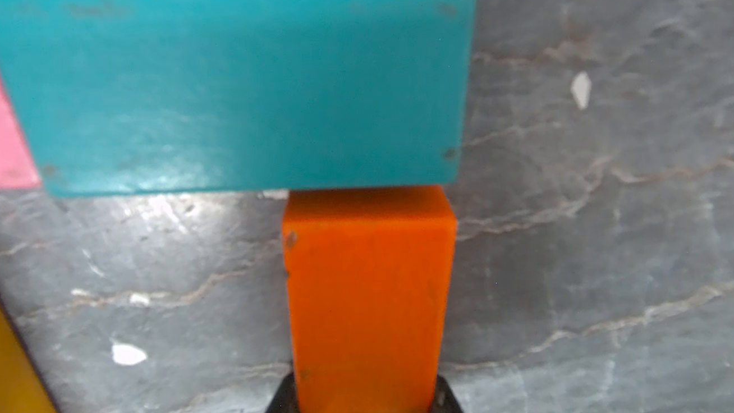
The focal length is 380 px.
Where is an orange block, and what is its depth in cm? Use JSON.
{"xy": [370, 241], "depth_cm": 6.4}
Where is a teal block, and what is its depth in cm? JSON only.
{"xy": [186, 72], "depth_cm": 5.0}
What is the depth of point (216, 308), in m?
0.08
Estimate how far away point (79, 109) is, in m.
0.05
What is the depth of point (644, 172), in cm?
7.6
